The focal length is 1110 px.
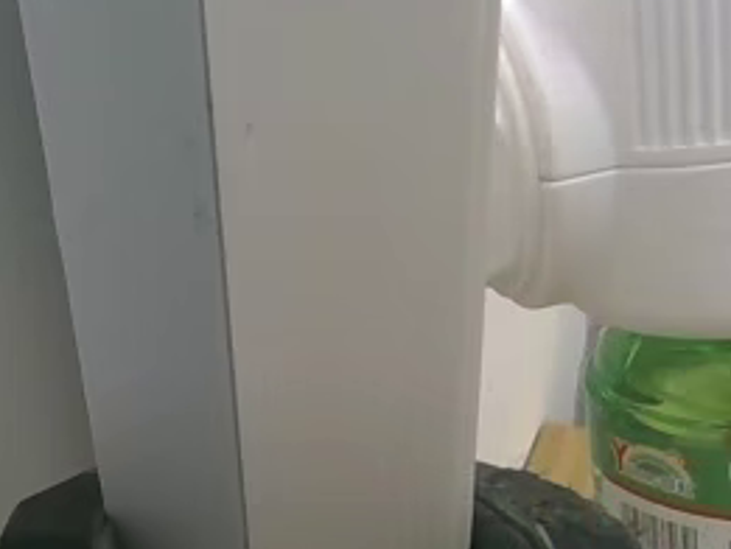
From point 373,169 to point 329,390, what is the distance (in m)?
0.015

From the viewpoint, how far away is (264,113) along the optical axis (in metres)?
0.069

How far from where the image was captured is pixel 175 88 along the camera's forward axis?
69 millimetres

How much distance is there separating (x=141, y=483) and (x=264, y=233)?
21 mm

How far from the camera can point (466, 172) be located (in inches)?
2.92

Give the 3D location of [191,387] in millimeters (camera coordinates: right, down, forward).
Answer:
(-12, 8, 75)

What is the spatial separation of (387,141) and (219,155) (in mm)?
11

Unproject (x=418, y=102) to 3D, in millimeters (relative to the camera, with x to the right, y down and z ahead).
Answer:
(3, -10, 71)

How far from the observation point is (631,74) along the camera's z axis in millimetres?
102

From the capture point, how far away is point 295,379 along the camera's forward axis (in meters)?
0.075

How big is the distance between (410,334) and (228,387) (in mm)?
13

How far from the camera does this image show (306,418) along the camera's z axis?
76 millimetres

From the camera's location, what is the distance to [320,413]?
0.076m

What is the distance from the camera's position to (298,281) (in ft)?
0.239

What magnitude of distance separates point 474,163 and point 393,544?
2.8 centimetres

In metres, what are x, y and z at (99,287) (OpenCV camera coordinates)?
(-0.018, 0.001, 0.074)

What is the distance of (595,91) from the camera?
10.3cm
